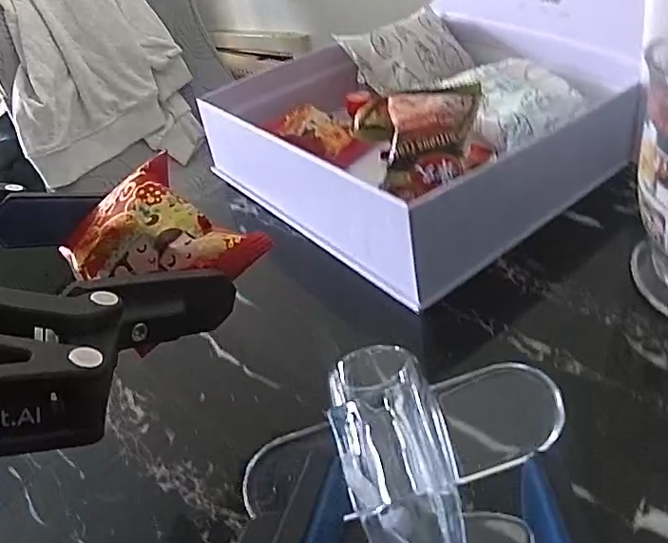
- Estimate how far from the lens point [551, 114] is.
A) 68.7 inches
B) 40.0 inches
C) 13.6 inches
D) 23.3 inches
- C)
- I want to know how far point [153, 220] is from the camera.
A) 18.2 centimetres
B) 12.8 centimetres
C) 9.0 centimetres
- A)
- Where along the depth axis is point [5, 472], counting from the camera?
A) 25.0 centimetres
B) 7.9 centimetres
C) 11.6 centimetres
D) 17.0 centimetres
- A)
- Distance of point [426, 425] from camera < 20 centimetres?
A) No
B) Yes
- B)
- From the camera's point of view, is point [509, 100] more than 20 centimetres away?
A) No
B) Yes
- B)
